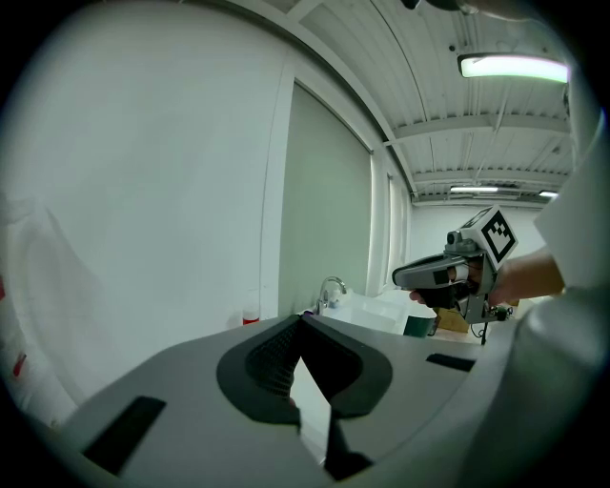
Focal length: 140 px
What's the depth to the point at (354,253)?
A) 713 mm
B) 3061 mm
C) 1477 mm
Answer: C)
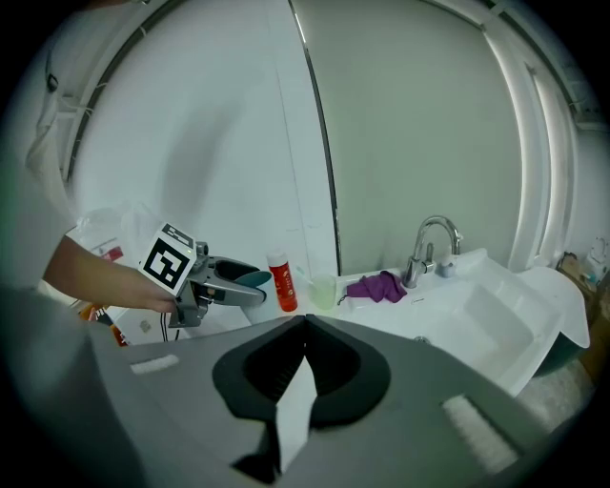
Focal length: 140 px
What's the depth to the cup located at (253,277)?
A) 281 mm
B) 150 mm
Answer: A)
